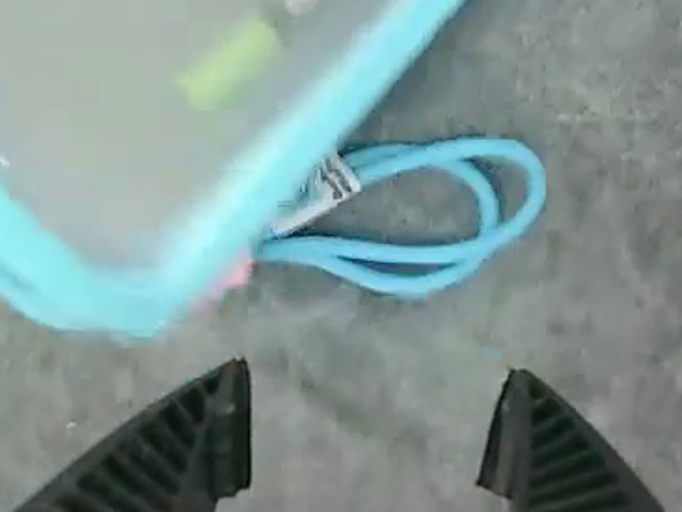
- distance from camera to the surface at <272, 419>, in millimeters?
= 265
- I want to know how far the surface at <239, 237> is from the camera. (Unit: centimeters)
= 18.5
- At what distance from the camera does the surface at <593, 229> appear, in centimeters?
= 26.5
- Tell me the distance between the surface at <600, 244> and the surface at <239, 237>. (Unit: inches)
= 5.2
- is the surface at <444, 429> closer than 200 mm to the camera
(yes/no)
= no
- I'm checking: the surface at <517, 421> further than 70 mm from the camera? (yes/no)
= yes
